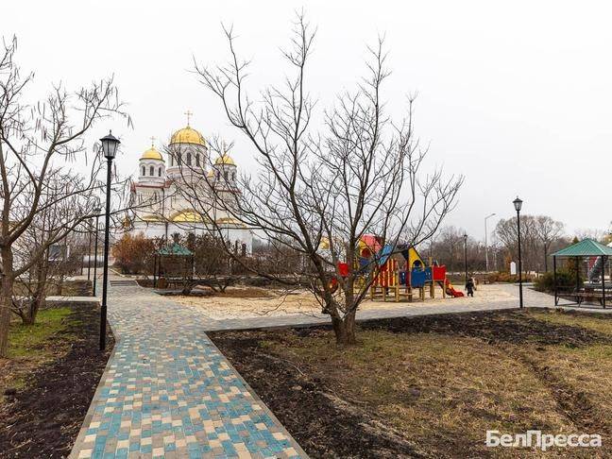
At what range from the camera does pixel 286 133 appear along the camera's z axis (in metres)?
6.39

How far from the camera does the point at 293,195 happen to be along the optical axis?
20.4ft

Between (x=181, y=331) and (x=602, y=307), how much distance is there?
47.1 feet

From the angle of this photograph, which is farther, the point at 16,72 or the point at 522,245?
the point at 522,245

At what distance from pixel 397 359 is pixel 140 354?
177 inches

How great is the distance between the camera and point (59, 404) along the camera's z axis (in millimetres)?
4484

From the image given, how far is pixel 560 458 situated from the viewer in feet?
10.7

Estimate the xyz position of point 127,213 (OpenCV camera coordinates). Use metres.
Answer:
(-3.64, -0.32, 7.81)

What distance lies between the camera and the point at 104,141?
702 centimetres

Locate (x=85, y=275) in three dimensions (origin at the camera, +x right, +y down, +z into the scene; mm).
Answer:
(-23484, 4878, 40656)

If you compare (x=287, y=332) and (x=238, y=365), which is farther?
(x=287, y=332)

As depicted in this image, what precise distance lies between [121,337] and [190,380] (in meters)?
3.77

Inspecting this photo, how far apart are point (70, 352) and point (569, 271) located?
884 inches

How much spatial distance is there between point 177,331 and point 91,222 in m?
3.11

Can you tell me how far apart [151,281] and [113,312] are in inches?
609

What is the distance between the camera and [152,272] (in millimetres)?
28484

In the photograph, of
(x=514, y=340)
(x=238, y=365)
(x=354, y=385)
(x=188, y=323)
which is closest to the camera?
(x=354, y=385)

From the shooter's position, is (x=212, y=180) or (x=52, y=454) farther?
(x=212, y=180)

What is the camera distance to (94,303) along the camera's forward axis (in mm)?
15078

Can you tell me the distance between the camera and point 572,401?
4574mm

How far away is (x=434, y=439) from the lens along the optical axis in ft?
11.8

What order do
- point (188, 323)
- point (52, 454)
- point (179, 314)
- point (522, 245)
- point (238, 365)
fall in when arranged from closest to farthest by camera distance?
point (52, 454) < point (238, 365) < point (188, 323) < point (179, 314) < point (522, 245)

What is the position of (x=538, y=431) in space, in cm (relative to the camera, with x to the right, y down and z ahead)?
(230, 199, 377)
